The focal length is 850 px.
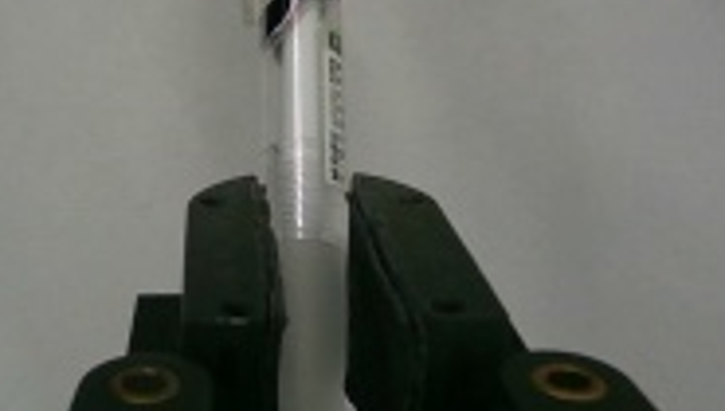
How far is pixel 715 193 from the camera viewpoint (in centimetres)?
17.4

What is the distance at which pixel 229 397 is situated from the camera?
77mm

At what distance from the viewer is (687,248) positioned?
17.0 cm

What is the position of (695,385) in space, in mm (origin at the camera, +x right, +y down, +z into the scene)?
(58, 32, 162)

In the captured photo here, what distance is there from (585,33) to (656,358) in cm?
6.7

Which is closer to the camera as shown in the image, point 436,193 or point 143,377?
point 143,377

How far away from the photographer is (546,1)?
0.617 feet

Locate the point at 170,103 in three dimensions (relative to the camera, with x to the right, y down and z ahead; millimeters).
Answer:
(-42, -22, 182)

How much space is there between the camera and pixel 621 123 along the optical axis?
0.585 ft

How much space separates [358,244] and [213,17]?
10.9cm

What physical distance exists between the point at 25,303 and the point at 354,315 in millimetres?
100

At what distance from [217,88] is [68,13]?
0.042m

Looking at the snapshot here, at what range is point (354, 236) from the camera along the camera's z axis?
0.318ft

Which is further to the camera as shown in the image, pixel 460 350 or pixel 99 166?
pixel 99 166

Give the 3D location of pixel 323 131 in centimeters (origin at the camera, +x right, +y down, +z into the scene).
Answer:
(-0.5, -0.9, 10.2)

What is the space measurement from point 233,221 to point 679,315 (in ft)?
0.338

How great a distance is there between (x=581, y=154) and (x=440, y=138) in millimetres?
27

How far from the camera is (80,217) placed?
0.174m

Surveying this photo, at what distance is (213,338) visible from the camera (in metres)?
0.076

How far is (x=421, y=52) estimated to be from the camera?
0.185 metres

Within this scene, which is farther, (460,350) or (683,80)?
(683,80)
